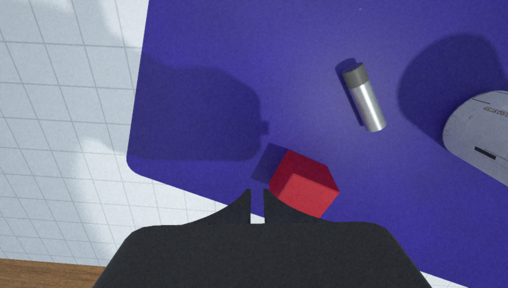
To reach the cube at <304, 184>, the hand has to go right.
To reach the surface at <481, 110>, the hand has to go right.
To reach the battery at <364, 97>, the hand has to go right.
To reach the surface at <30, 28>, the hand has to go left.
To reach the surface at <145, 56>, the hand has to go left.
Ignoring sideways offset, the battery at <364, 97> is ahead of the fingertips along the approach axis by 0.04 m.
